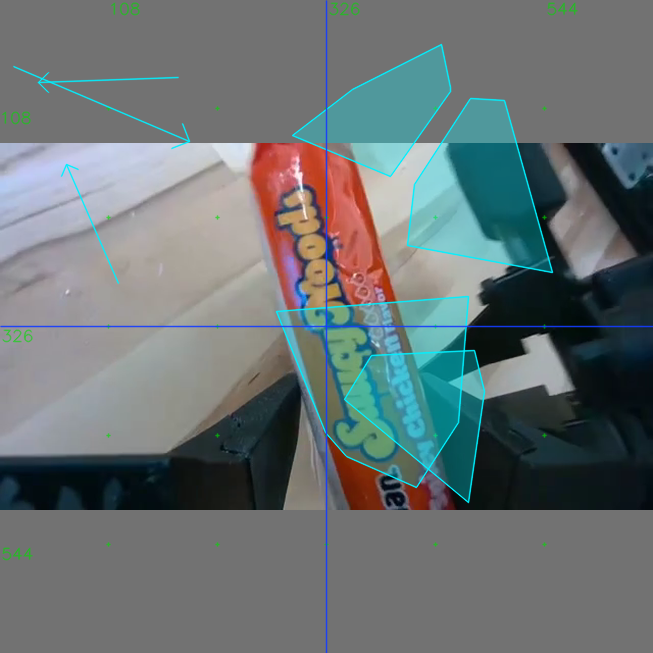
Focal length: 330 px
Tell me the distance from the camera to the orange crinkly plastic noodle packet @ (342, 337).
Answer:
Roughly 76 mm.
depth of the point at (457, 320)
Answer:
I'd estimate 223 mm.
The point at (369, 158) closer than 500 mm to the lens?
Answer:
yep
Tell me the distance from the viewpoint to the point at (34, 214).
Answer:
I'd estimate 139 mm.
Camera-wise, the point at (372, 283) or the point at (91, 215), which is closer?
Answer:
The point at (372, 283) is closer to the camera.
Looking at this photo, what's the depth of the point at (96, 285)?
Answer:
The depth is 142 mm.
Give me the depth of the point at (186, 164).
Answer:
170 mm from the camera.
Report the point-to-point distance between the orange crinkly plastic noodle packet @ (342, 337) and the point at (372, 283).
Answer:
Somewhere around 15 mm.
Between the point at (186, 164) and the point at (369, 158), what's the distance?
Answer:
The distance is about 118 mm.
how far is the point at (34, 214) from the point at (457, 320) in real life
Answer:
Approximately 232 mm.
